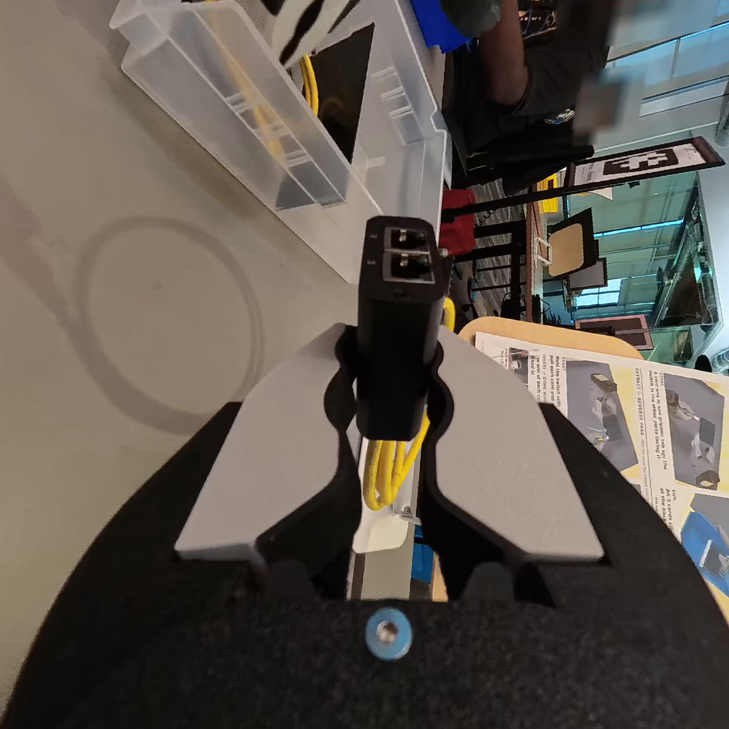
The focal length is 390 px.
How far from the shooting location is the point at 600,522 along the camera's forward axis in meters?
0.064

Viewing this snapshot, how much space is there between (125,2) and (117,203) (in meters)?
0.100

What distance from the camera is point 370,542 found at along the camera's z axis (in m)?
0.475

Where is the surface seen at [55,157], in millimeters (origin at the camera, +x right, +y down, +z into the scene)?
(-157, -106, 214)

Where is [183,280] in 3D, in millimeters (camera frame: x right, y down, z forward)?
(-120, -57, 275)

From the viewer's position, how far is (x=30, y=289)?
0.668 feet

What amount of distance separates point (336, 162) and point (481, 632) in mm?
280

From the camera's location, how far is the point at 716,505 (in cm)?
39.0

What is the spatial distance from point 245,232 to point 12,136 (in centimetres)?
14.5

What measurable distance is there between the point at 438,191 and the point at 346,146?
0.507ft

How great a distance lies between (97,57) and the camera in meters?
0.233

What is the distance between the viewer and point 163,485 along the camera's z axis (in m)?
0.075

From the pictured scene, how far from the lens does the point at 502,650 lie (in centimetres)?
4.6

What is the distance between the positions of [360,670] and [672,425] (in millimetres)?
509

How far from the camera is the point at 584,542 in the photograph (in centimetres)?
6.1

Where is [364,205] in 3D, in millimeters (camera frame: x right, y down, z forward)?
(3, -124, 305)

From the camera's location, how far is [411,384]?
0.355 ft

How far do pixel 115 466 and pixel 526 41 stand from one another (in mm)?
1298
